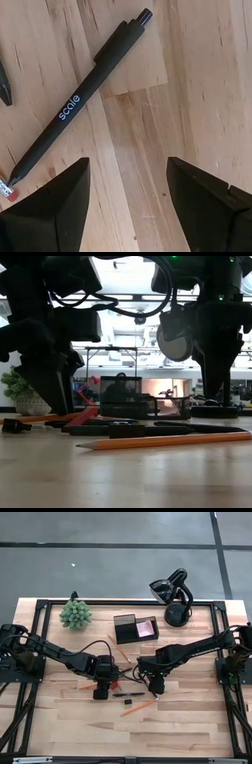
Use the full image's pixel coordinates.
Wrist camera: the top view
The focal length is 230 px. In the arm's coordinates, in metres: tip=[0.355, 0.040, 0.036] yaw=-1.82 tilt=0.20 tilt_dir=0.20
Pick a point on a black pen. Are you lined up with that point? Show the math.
Black pen: at (78, 98)
Where the gripper would land: (132, 143)
Gap right in the image ≈ -0.033 m
Gap up in the image ≈ 0.030 m
Image right, in the arm's axes = (cos(yaw), sin(yaw)) = (cos(-1.82), sin(-1.82)) = (-0.247, -0.969)
Image up, in the arm's axes = (-sin(yaw), cos(yaw)) = (0.969, -0.247)
Move = gap right × image right + gap up × image up = -0.033 × (-0.247, -0.969) + 0.030 × (0.969, -0.247) = (0.037, 0.025) m
New position = tip + move = (0.355, 0.040) + (0.037, 0.025) = (0.392, 0.065) m
Distance to move = √(0.037² + 0.025²) = 0.045 m
Lined up (within 0.02 m)? 0.045 ≥ 0.02, so no
